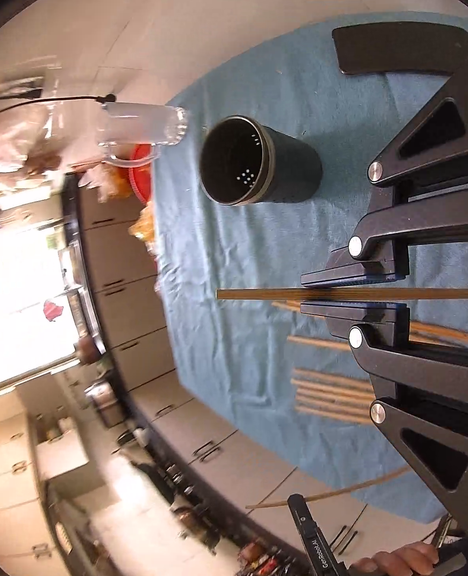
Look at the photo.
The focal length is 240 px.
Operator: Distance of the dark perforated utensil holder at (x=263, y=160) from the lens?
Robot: 6.4 inches
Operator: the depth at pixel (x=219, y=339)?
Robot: 17.2 inches
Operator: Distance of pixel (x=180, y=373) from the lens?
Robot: 24.5 inches
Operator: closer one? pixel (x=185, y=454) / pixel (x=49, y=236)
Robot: pixel (x=185, y=454)
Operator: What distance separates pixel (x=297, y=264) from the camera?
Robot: 10.9 inches
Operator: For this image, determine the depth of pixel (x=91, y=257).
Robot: 47.3 inches
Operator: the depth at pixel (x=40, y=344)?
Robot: 58.6 inches
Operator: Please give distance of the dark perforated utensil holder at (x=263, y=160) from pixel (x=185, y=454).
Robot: 49.6 inches
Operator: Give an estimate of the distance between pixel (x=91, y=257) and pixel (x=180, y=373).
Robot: 38.2 inches
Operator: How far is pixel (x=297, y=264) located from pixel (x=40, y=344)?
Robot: 83.8 inches
